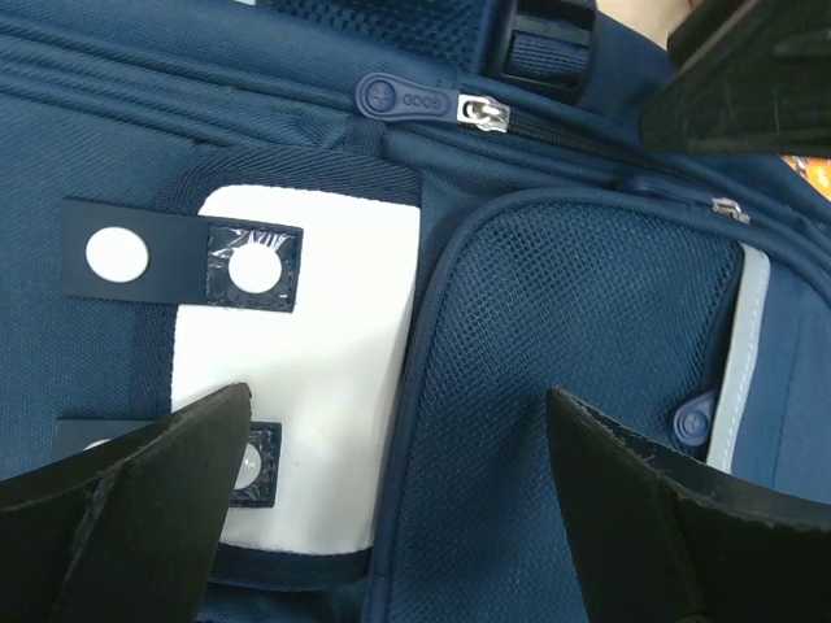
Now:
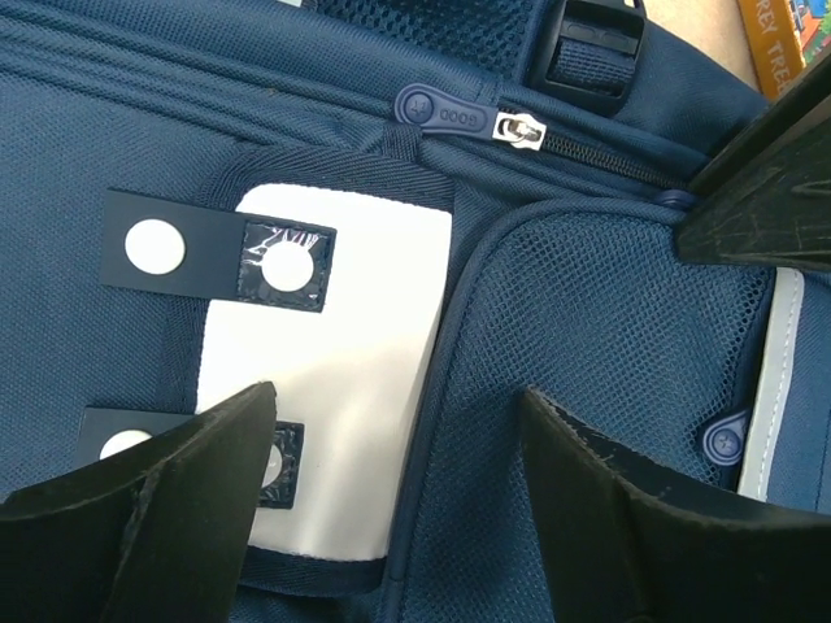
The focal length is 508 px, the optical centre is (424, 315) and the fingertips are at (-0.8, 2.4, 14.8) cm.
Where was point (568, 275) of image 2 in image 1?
[545, 268]
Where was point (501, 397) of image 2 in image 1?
[481, 394]
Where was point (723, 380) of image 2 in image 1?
[694, 363]
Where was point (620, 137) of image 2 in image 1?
[583, 123]
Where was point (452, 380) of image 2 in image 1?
[429, 378]
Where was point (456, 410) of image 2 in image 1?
[434, 408]
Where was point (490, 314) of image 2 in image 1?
[465, 311]
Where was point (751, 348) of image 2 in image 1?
[718, 332]
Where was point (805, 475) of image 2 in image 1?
[764, 447]
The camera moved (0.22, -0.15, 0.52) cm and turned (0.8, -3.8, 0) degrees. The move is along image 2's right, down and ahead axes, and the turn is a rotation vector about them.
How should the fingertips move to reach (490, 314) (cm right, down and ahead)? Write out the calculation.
Match in image 1: (465, 311)
Lens distortion: small
With the camera's turn undone = (465, 311) rotated by (-0.8, 3.8, 0) degrees = (499, 318)
Parallax in x = 499 − 490 = 9 px, too small to triangulate
Depth by eye ≈ 14.4 cm
Right of the camera = (x − centre x) × depth / focal length = (490 − 424) × 14.4 / 508 = 1.9 cm
Down from the camera = (y − centre y) × depth / focal length = (314 − 315) × 14.4 / 508 = 0.0 cm
From the fingertips = (right, down, depth) − fingertips = (1.9, 0.0, 14.4) − (-0.8, 2.4, 14.8) = (2.7, -2.4, -0.4) cm
Would the fingertips close on that exact spot? no
